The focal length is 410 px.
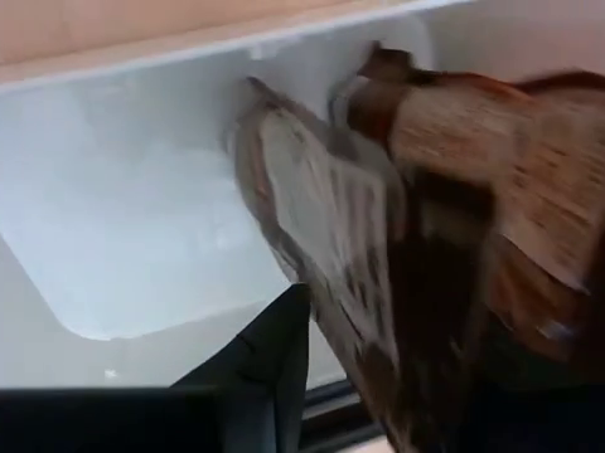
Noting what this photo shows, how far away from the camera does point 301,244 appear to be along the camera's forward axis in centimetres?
10.9

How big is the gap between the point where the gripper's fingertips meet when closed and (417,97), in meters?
0.058

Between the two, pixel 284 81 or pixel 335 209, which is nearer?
pixel 335 209

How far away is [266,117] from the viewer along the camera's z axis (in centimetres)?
13.4

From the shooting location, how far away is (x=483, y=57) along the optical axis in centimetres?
16.3

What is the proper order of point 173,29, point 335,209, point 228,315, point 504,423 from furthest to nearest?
point 228,315 → point 173,29 → point 335,209 → point 504,423

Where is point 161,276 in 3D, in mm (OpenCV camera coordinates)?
(-63, 22, 183)

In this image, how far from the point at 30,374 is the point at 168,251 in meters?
0.098

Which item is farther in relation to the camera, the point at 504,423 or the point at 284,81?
the point at 284,81

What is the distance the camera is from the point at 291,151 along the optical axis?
0.114 metres

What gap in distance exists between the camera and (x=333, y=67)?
153mm

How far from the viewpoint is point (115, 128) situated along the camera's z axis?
147mm

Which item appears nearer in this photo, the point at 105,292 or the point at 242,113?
the point at 242,113

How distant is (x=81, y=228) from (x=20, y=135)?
40mm

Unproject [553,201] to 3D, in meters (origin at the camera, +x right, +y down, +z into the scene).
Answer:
(0.048, -0.005, 0.076)

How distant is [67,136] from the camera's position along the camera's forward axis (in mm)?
144

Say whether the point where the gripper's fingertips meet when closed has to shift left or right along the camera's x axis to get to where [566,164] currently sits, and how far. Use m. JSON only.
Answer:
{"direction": "right", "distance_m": 0.037}

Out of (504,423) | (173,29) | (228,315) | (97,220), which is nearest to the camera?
(504,423)

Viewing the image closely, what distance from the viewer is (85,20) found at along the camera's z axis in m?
0.130

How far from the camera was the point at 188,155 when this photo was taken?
0.158 metres

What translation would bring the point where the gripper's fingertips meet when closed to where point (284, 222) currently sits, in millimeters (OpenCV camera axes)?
(-17, -20, 8)

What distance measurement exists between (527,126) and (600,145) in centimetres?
1.4

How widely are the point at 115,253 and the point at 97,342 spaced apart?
0.175 feet

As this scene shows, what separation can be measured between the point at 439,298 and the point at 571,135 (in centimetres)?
3.9

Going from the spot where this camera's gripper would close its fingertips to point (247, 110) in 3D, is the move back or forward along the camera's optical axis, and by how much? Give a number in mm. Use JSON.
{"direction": "forward", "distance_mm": 44}

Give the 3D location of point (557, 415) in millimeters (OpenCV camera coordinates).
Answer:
(26, 19, 41)

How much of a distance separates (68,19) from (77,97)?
2.4cm
